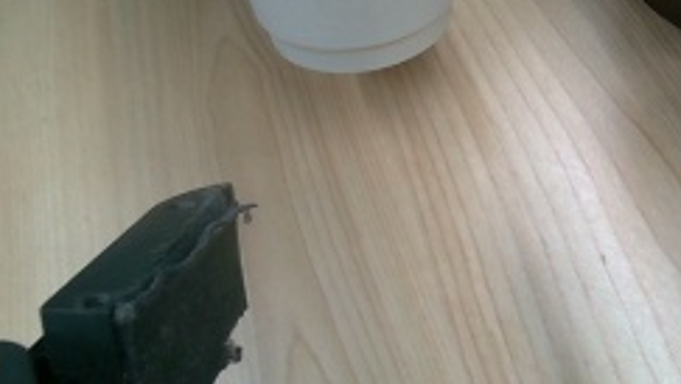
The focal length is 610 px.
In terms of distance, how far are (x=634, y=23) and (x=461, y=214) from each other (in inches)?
3.72

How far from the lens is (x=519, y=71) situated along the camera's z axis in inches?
8.15

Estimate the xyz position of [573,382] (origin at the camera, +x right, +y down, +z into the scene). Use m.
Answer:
(0.063, 0.052, 0.159)

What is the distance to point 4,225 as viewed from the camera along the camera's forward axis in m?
0.240

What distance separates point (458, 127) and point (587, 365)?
87mm

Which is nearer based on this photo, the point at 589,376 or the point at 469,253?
the point at 589,376

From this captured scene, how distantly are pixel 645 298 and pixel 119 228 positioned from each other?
0.175 metres

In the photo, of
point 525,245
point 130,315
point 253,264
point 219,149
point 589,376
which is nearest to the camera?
point 130,315

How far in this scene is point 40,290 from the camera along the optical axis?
222 millimetres

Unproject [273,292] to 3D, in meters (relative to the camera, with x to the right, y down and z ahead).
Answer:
(-0.020, 0.032, 0.197)

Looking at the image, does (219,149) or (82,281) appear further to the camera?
(219,149)

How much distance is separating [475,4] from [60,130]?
0.553 feet

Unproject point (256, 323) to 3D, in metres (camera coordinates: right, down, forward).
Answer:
(-0.025, 0.041, 0.194)

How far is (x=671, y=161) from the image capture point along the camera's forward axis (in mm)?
177

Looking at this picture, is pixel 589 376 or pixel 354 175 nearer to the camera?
pixel 589 376

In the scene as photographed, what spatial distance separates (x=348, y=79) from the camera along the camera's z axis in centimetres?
22.6

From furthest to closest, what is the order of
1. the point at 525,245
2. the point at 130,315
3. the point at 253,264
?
the point at 253,264 → the point at 525,245 → the point at 130,315

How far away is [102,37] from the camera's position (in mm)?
273

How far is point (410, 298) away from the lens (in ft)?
0.599

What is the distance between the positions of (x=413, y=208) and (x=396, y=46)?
0.051 meters

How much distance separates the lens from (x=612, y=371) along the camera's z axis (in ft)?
0.515

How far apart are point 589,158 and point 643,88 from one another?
1.28 inches

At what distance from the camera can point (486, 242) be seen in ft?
0.602
